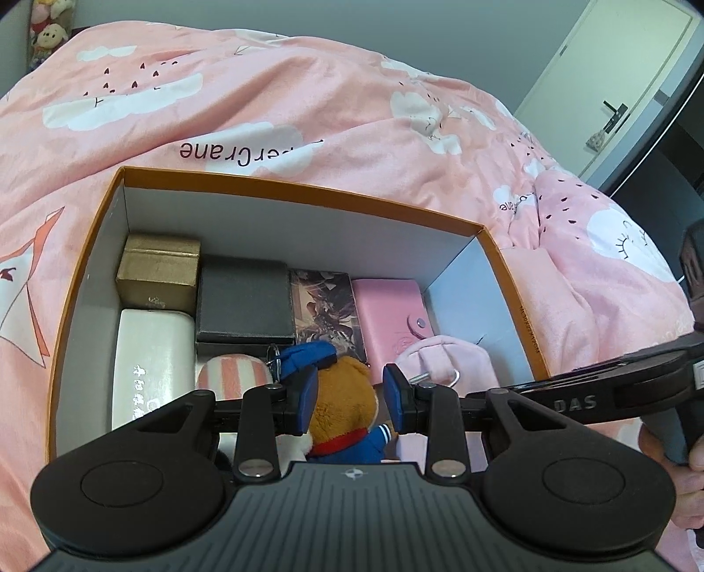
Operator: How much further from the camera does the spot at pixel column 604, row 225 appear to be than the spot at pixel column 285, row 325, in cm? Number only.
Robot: 15
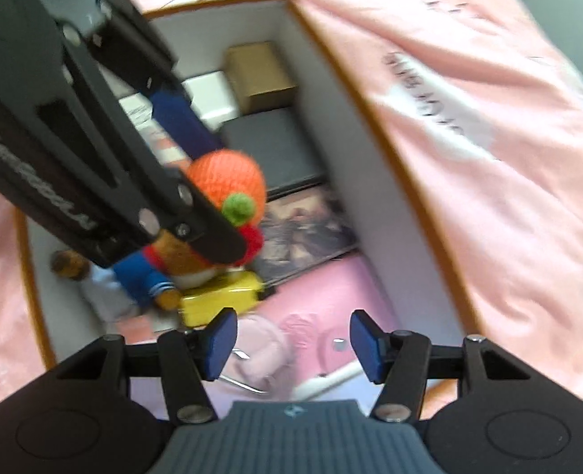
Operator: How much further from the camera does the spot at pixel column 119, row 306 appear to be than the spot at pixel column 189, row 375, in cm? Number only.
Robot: 12
